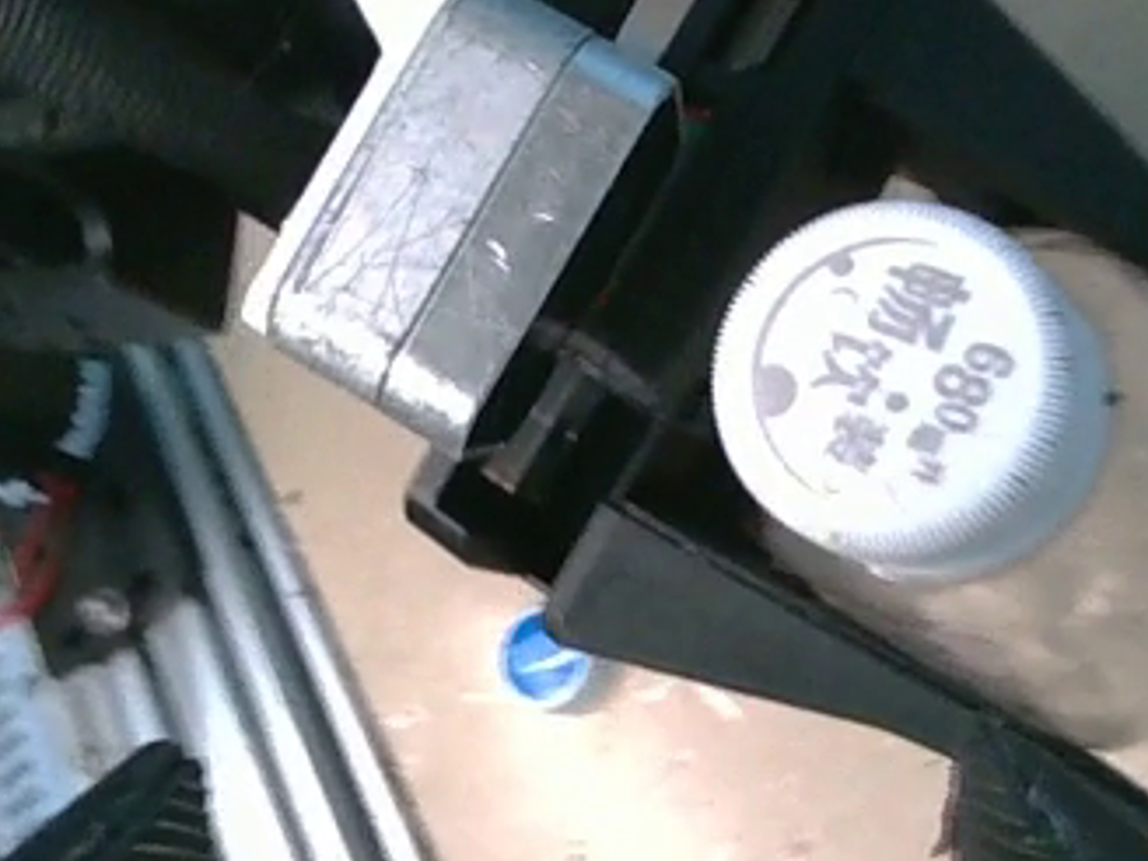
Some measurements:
Q: What's the range from the camera to the white cap? Report lengths in inches. No need to be exact. Leave out the unit.
A: 4
Q: Say the depth of the short bottle at (1006, 453). Report lengths in inches. No need to be exact. Leave out the unit.
A: 4
Q: Would a 2 inches slot accommodate the white cap widthwise? Answer yes or no.
A: yes
